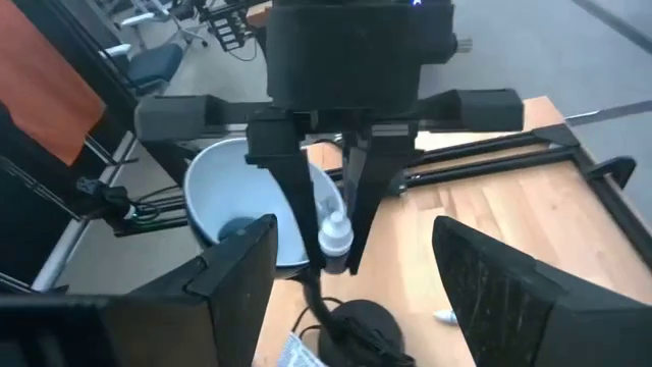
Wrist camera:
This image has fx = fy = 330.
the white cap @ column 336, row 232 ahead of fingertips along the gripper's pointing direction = 5.2 centimetres
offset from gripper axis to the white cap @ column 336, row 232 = left by 0.4 centimetres / down by 2.7 centimetres
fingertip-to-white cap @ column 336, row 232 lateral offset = left by 0.4 centimetres
